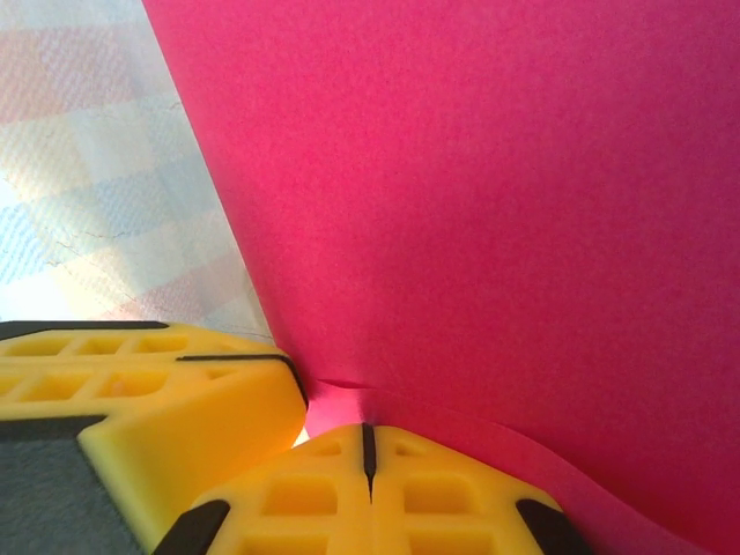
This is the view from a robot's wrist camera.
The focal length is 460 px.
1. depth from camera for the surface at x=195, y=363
~8.9 centimetres
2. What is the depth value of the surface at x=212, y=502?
~6.3 centimetres
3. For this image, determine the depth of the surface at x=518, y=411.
~6.3 centimetres
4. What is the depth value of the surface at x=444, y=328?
~6.6 centimetres
